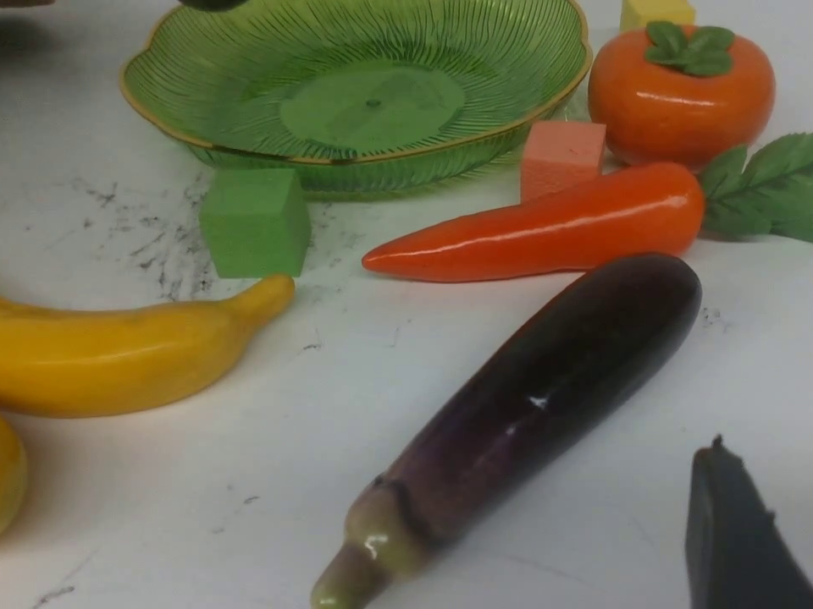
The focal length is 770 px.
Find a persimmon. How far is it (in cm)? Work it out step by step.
Pixel: (681, 77)
Edge pixels: (589, 88), (773, 103)
Apparent span = √((773 − 589)² + (103 − 88)²) = 185 px
Real span ≈ 8.4 cm
Depth = focal length × real span ÷ apparent span = 770 × 8.4 ÷ 185 = 35.0 cm
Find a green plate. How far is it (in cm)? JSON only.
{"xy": [376, 94], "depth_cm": 45.0}
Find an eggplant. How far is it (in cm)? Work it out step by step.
Pixel: (579, 358)
Edge pixels: (459, 389), (533, 474)
Apparent span = √((533 − 459)² + (474 − 389)²) = 113 px
Real span ≈ 3.6 cm
Depth = focal length × real span ÷ apparent span = 770 × 3.6 ÷ 113 = 24.5 cm
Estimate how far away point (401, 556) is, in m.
0.21
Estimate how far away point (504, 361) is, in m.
0.25
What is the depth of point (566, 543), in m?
0.24
